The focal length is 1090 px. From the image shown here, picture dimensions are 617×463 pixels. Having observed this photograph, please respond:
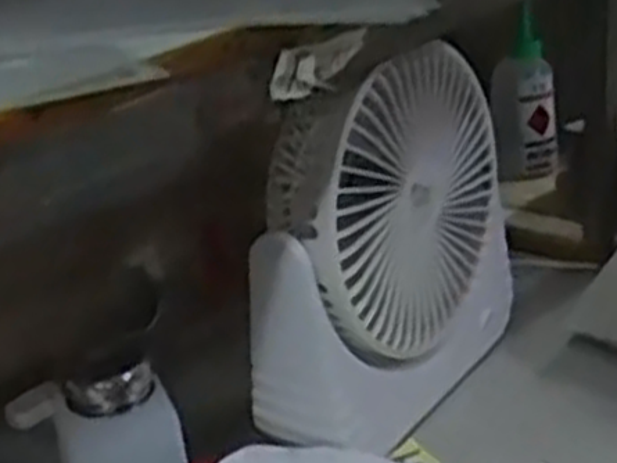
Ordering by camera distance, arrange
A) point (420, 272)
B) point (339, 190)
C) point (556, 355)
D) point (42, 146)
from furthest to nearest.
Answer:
point (556, 355) > point (420, 272) > point (339, 190) > point (42, 146)

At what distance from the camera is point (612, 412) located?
592mm

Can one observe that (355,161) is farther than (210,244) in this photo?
No

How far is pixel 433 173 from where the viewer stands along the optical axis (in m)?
0.579

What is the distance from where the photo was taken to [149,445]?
50.2cm

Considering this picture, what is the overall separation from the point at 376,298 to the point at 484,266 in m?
0.118

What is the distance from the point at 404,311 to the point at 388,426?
0.199 feet

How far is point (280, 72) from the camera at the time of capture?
424 mm

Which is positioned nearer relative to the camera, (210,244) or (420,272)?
(420,272)

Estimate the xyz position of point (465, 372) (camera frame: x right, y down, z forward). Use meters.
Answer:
(0.091, 0.082, 0.629)

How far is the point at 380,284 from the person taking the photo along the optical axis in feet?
1.793

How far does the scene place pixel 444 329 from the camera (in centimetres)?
60.0

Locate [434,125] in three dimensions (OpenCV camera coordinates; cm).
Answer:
(6.7, -5.6, 57.2)

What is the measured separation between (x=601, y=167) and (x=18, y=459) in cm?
43.1

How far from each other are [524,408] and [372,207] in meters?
0.174

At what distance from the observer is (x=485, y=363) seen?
0.645 metres

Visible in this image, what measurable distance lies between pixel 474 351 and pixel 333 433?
0.129m

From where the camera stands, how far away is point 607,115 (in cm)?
70.0

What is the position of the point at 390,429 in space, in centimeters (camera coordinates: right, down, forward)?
(4.3, 10.4, 56.8)

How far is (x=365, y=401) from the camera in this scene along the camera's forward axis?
0.553 metres

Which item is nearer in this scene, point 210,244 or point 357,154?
point 357,154

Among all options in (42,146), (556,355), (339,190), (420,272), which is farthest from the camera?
(556,355)

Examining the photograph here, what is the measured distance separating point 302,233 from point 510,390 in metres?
0.191
